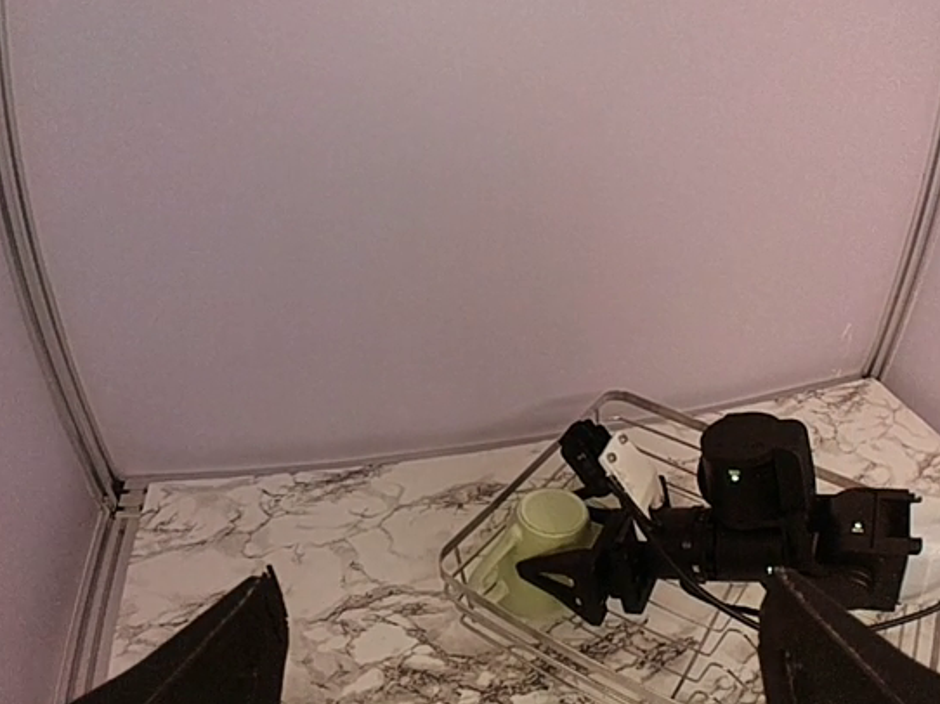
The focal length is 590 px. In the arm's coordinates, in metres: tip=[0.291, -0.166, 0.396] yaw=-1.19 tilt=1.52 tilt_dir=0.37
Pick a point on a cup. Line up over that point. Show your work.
Cup: at (550, 521)
Where the gripper would land: below the image
Offset right in the image ~ 0.044 m
Offset up in the image ~ 0.257 m
Image right, in the arm's axes = (cos(yaw), sin(yaw)) = (cos(-1.19), sin(-1.19)) = (0.372, -0.928)
Image up, in the arm's axes = (-sin(yaw), cos(yaw)) = (0.928, 0.372)
Move = offset right * image right + offset up * image up = 0.044 * (0.372, -0.928) + 0.257 * (0.928, 0.372) = (0.255, 0.055) m
New position = tip + move = (0.291, -0.166) + (0.255, 0.055) = (0.546, -0.111) m
Length of the move = sqrt(0.255**2 + 0.055**2) = 0.261 m
Lined up before moving (within 0.02 m)? 0.261 >= 0.02, so no
